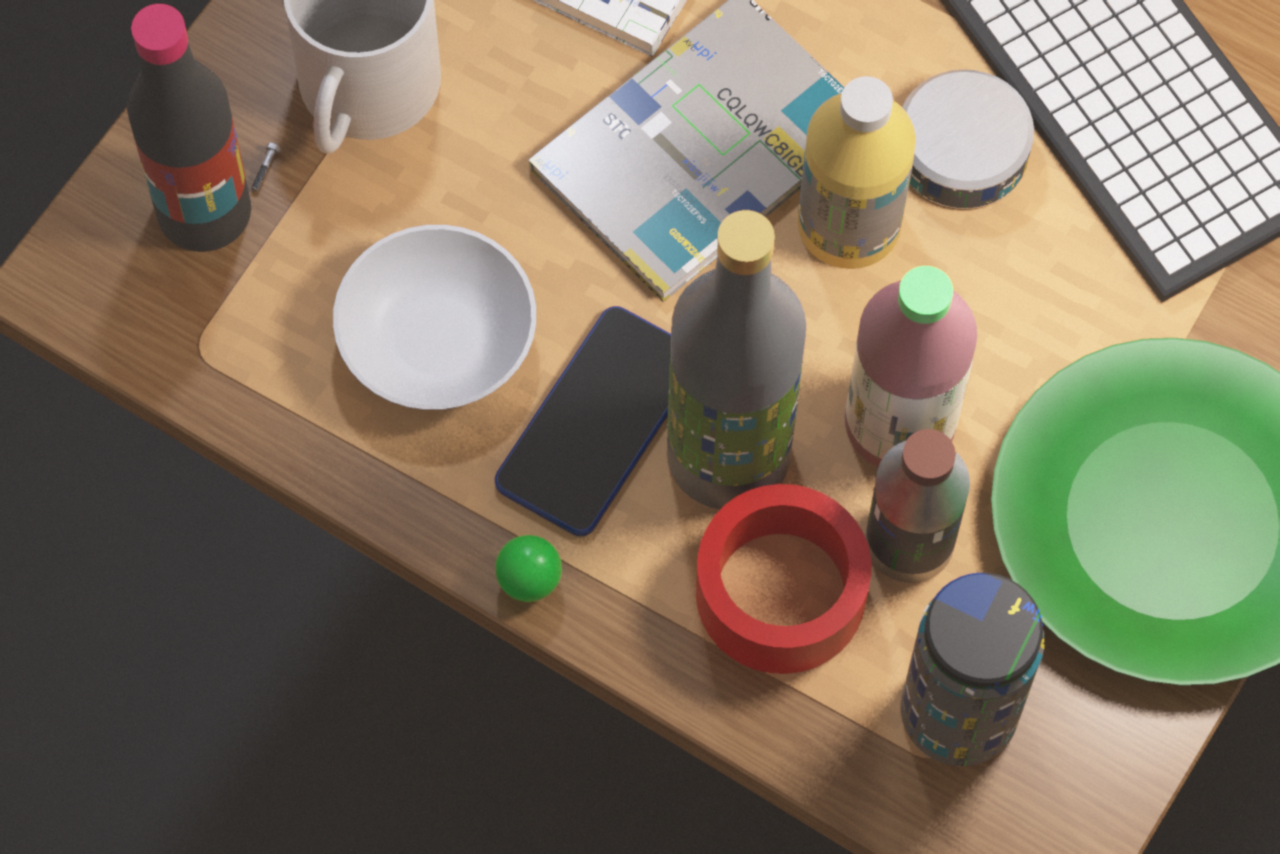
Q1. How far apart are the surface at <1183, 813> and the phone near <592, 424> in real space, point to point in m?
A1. Going straight from the surface at <1183, 813> to the phone near <592, 424> covers 1.05m.

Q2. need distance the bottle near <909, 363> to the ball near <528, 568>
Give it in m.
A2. From the bottle near <909, 363> to the ball near <528, 568> it is 0.26m.

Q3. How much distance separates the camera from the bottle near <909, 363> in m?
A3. From the viewpoint of this photo, the bottle near <909, 363> is 1.94m away.

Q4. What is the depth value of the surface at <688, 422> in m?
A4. The distance between the lens and the surface at <688, 422> is 1.96m.

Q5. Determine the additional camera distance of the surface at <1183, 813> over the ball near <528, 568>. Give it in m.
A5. Relative to the camera, the surface at <1183, 813> is deeper than the ball near <528, 568> by 0.93m.

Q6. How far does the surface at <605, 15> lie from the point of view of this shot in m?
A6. Along the camera's viewing axis, the surface at <605, 15> is 2.17m out.

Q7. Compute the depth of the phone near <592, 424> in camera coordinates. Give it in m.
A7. In this image, the depth of the phone near <592, 424> is roughly 2.07m.

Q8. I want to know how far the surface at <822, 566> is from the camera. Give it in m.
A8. In this image, the depth of the surface at <822, 566> is roughly 2.04m.

